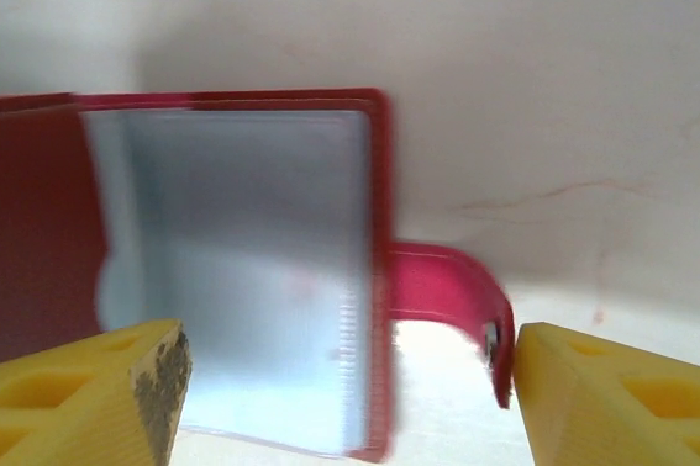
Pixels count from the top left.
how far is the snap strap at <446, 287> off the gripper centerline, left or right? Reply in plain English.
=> The lateral move that lines the hand up with the snap strap at <446, 287> is 26 millimetres right.
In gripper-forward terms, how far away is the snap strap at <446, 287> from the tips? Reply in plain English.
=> Ignoring sideways offset, the snap strap at <446, 287> is ahead of the fingertips along the gripper's axis by 33 millimetres.
